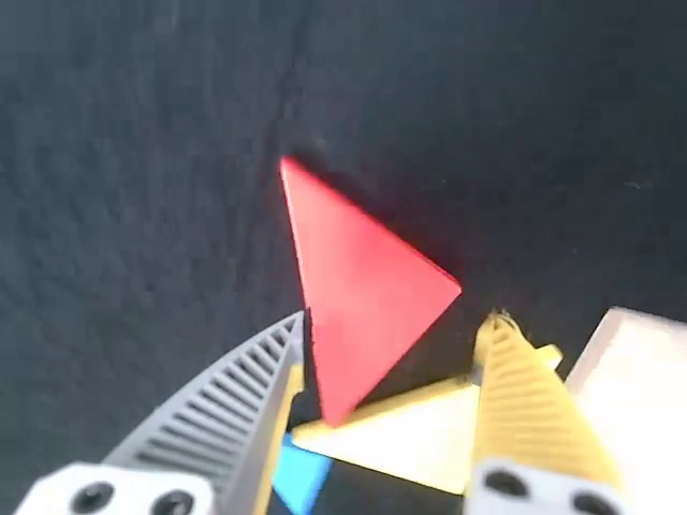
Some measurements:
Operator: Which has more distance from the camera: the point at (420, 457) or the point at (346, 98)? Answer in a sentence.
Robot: I'd go with the point at (420, 457).
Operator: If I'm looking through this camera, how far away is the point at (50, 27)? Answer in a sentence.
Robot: It's about 11.9cm away.
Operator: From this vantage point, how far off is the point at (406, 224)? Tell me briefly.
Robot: Roughly 13.9cm from the viewpoint.
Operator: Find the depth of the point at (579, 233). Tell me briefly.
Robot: Estimated at 14.1cm.
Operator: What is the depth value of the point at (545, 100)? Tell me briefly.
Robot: Maybe 12.6cm.
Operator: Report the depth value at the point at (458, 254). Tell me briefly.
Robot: Roughly 14.4cm.
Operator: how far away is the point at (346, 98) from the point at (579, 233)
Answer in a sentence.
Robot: My estimate is 7.7cm.
